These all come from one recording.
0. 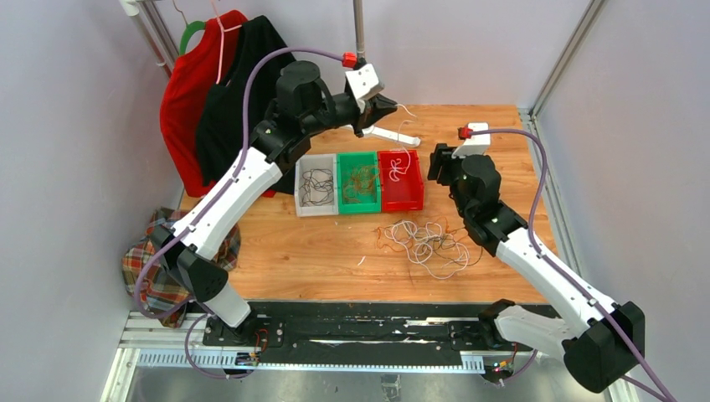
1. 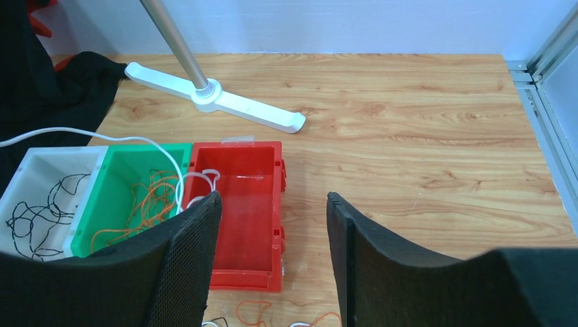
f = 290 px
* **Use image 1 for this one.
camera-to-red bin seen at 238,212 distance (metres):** 0.420
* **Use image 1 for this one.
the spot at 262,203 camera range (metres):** 0.424
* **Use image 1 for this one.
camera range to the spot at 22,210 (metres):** 0.389
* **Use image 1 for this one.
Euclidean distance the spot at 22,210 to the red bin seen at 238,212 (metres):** 0.287
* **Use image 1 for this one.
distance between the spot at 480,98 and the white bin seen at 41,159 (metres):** 0.696
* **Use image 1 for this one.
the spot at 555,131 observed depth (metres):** 0.476
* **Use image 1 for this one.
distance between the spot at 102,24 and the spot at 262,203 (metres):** 0.483
